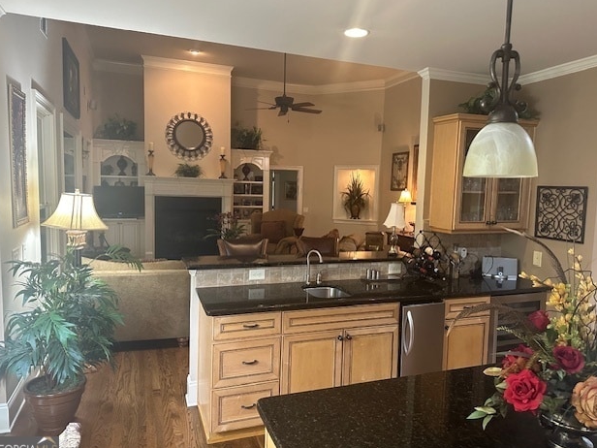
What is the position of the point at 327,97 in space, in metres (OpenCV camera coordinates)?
(0.62, -2.76, 9.62)

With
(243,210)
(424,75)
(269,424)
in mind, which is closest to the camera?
(269,424)

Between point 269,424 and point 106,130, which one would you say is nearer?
point 269,424

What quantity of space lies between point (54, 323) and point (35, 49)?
2463 mm

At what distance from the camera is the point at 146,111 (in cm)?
783

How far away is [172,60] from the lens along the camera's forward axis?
309 inches

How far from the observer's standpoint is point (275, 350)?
9.31 ft

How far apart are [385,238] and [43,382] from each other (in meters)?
5.87

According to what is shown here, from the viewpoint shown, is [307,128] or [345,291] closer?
[345,291]

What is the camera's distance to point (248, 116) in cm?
932

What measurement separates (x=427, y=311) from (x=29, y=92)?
3.53m

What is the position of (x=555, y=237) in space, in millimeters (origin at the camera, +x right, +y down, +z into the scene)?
(2125, 108, 3628)

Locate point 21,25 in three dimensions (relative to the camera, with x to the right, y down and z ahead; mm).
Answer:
(-2049, -1467, 3270)

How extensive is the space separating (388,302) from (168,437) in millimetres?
1730

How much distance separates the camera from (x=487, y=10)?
8.11ft

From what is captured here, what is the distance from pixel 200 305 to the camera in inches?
126

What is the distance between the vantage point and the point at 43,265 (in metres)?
2.80

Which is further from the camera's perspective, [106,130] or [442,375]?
[106,130]

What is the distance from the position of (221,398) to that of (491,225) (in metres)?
2.58

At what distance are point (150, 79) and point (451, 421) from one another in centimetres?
777

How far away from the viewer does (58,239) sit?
4.73m

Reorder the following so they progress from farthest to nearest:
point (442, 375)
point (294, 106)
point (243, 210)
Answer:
point (243, 210)
point (294, 106)
point (442, 375)

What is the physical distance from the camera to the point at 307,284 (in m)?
3.40
